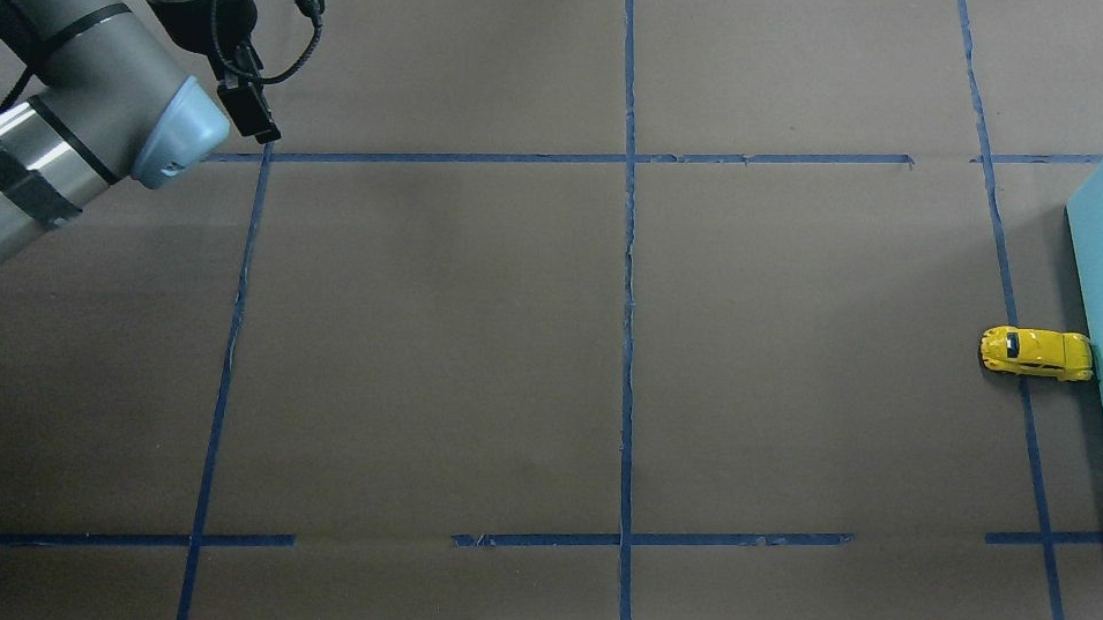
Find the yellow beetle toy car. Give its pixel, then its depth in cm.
(1015, 350), 79.1 cm
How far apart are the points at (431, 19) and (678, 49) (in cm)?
29.8
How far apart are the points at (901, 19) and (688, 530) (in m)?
0.641
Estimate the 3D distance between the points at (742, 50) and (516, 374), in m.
0.454
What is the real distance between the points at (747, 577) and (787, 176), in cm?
41.7
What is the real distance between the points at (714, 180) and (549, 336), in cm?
24.9
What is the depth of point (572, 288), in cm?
84.8
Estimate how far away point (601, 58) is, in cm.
94.2
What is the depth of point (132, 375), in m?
0.804
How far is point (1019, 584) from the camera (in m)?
0.744
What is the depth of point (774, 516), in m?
0.765
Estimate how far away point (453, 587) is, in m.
0.740
